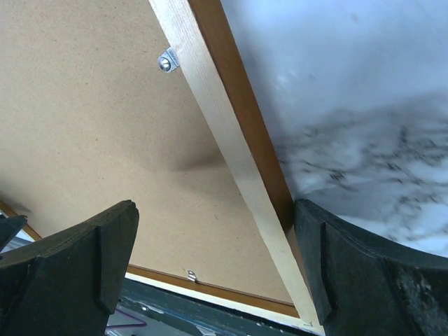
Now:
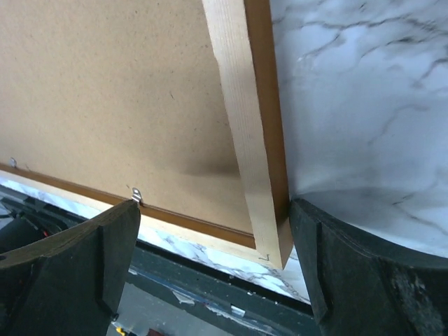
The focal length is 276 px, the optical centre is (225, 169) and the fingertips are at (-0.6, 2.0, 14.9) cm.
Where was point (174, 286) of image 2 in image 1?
[197, 321]
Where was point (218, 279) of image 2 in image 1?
[231, 314]
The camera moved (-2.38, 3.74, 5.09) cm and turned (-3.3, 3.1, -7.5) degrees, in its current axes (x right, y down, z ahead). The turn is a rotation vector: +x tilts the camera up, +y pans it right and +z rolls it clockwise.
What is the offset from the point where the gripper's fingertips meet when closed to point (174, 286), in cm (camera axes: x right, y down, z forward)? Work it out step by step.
In image 1: (197, 321)
Lens distortion: small, but the parallax is too slight for a reliable depth
Depth ≈ 34.0 cm
Right of the camera ≈ -6.4 cm
Down from the camera ≈ 14.6 cm
From the fingertips = (right, down, depth) - fingertips = (-6.4, 14.6, 34.0) - (-0.6, 2.0, 14.9) = (-5.8, 12.6, 19.1) cm
Between the fingers? no
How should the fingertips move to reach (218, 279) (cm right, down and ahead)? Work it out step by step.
In image 1: (231, 314)
Lens distortion: small
Without the rotation = (231, 314) rotated by (3.3, -3.1, 7.5) degrees = (199, 293)
Parallax in x = 199 - 218 = -19 px
Pixels from centre = 199 - 225 = -26 px
Depth = (focal length · move right - pixels from centre · move ahead) / parallax = (276 · (-2.38) - (-26) · 5.09) / (-19) = (-656.88 - (-132.34)) / (-19) = -524.54 / (-19) = 27.6 cm
Right of the camera = (x - centre x) · depth / focal length = (218 - 225) · 27.6 / 276 = -0.7 cm
Down from the camera = (y - centre y) · depth / focal length = (279 - 169) · 27.6 / 276 = 11.0 cm
From the fingertips = (right, down, depth) - fingertips = (-0.7, 11.0, 27.6) - (-0.6, 2.0, 14.9) = (-0.1, 9.0, 12.7) cm
Between the fingers? no
